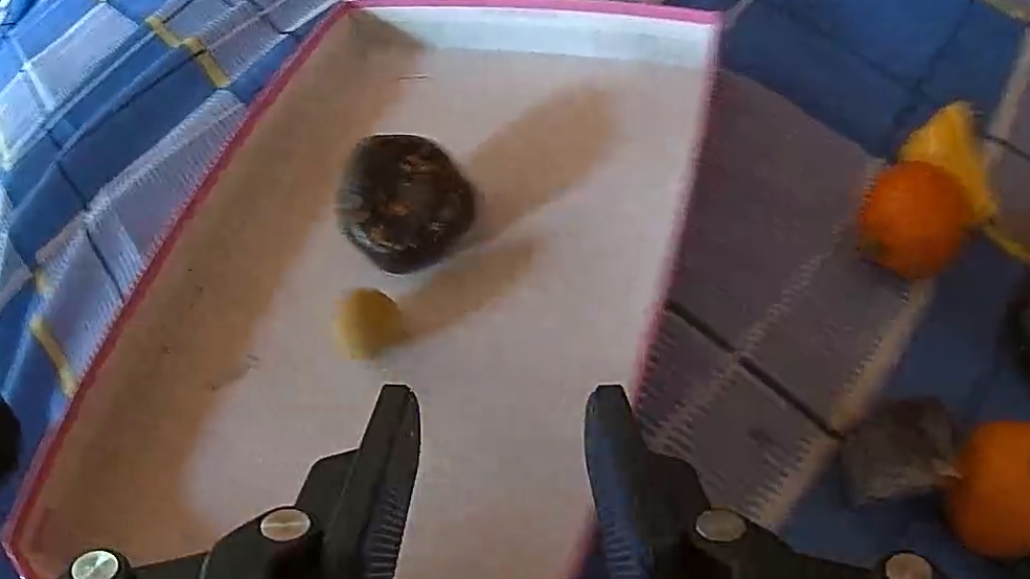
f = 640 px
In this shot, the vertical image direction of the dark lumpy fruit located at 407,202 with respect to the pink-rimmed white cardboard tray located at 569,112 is down.
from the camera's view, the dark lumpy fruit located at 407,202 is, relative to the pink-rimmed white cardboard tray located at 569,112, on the left.
